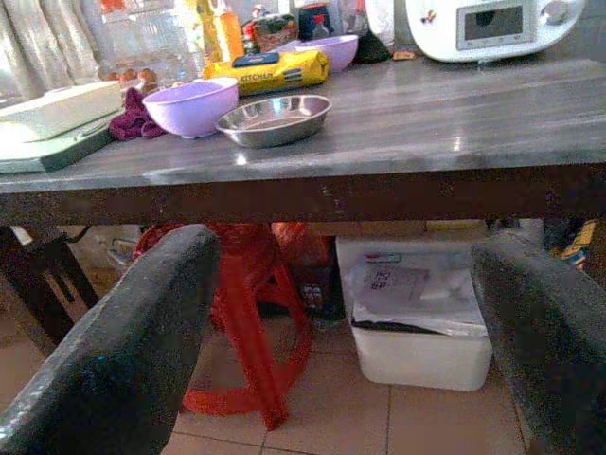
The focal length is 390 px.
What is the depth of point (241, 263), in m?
0.767
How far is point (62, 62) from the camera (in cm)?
114.7
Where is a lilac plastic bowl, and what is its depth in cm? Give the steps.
Position in the image: (187, 109)
Edge pixels: (154, 120), (238, 99)
Size in pixels = sqrt((238 - 154)**2 + (120 - 99)**2) = 87 px
Real size ~ 12.4 cm
Depth = focal length * real size / size in pixels = 390 * 12.4 / 87 = 55.6 cm
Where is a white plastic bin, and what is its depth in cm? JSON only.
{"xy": [394, 357], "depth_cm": 92.1}
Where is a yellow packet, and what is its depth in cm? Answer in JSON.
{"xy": [304, 68], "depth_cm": 71.0}
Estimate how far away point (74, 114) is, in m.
0.667
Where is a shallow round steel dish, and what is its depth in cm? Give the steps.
Position in the image: (299, 123)
Edge pixels: (225, 132), (328, 110)
Size in pixels = sqrt((328 - 225)**2 + (132 - 110)**2) = 105 px
Real size ~ 13.2 cm
Depth = focal length * real size / size in pixels = 390 * 13.2 / 105 = 49.0 cm
